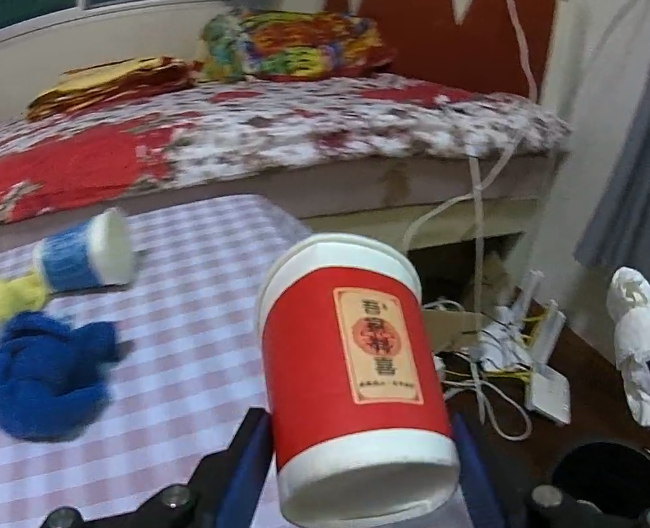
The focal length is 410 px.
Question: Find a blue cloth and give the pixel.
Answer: [47, 387]

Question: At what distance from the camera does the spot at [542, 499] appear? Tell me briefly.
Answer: Somewhere near 6.3 centimeters.

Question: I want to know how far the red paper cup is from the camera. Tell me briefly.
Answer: I'd say 9.8 centimeters.

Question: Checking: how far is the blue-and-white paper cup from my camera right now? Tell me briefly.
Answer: About 30.3 centimeters from the camera.

